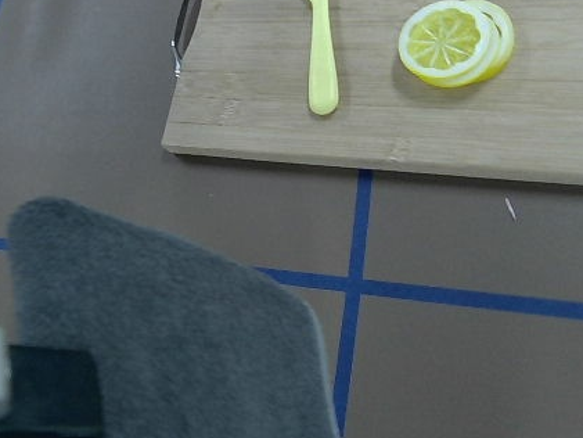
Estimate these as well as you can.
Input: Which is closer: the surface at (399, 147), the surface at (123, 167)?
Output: The surface at (399, 147), I think.
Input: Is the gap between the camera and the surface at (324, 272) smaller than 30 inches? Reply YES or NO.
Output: YES
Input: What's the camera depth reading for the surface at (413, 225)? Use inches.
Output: The camera is 17.1 inches from the surface at (413, 225).
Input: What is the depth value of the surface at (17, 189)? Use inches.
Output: I'd say 21.6 inches.
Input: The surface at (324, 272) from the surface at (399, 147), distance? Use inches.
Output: Roughly 3.9 inches.
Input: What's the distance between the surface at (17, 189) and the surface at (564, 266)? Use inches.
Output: My estimate is 17.1 inches.
